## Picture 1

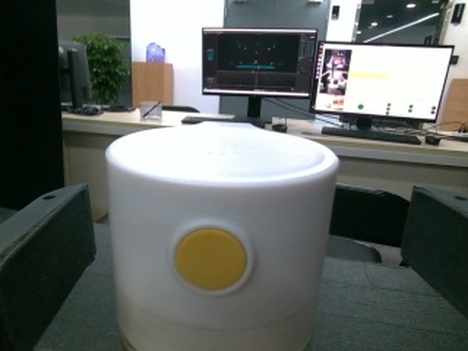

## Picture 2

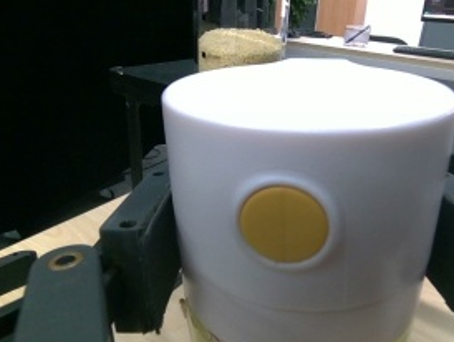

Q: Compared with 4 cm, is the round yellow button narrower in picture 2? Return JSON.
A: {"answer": true}
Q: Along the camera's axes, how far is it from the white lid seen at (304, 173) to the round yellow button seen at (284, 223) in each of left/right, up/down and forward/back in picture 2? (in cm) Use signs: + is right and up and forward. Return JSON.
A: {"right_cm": -0.3, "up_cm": -0.8, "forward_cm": 0.4}
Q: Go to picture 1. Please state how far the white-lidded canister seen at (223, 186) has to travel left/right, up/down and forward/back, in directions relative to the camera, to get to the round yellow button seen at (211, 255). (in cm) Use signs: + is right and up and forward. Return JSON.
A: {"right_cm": -0.2, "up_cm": -1.3, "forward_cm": 0.3}
